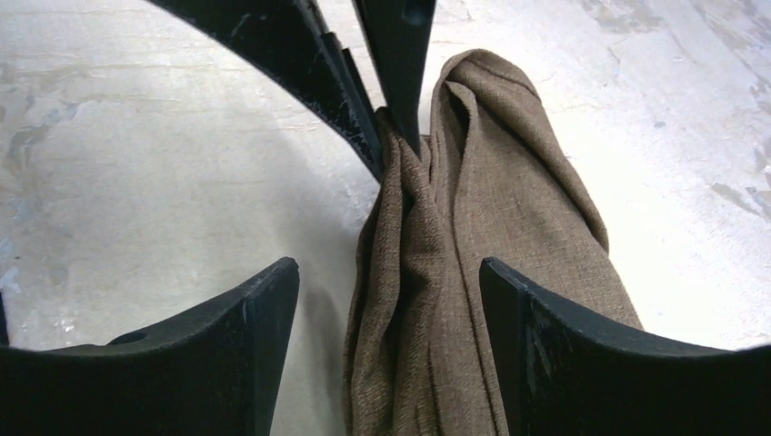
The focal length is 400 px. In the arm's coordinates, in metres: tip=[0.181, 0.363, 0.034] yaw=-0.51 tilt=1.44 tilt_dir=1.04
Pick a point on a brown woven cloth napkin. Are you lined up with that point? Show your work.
Brown woven cloth napkin: at (505, 206)
Where the gripper would land if it went straight down: (388, 264)
Offset right in the picture ≈ 0.061 m
Offset up in the picture ≈ 0.044 m
Picture right, in the arm's axes = (cos(yaw), sin(yaw)) = (cos(-0.51), sin(-0.51)) = (0.873, -0.488)
Picture up, in the arm's axes = (-sin(yaw), cos(yaw)) = (0.488, 0.873)
Move = offset right × picture right + offset up × picture up = 0.061 × (0.873, -0.488) + 0.044 × (0.488, 0.873) = (0.075, 0.009) m
New position = tip + move = (0.181, 0.363) + (0.075, 0.009) = (0.256, 0.372) m
Distance to move = √(0.075² + 0.009²) = 0.076 m
Lined up (within 0.02 m)? 0.076 ≥ 0.02, so no
